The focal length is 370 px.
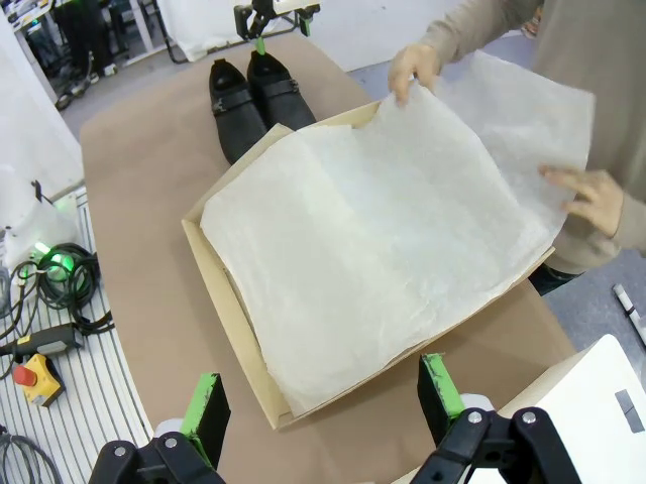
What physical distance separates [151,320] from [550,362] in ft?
1.95

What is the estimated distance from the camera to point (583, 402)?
29.4 cm

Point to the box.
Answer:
(237,343)

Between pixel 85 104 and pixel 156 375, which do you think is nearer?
pixel 156 375

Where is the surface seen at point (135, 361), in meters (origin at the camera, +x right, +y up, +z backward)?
(-0.281, -0.167, -0.507)

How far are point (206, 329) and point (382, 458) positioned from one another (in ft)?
0.99

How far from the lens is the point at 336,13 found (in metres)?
1.78

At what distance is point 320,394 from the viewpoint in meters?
0.40

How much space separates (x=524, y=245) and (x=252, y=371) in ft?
1.20

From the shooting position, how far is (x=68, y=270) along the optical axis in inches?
23.82

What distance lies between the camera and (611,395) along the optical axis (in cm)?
28.8

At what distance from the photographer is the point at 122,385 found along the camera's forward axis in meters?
0.54

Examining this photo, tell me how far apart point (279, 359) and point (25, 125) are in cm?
87.9

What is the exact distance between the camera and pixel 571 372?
309mm

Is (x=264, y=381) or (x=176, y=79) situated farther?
(x=176, y=79)

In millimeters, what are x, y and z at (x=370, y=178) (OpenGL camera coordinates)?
(69, 96, -463)

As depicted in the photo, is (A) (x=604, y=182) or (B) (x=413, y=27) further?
(B) (x=413, y=27)

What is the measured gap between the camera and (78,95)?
6.994 feet
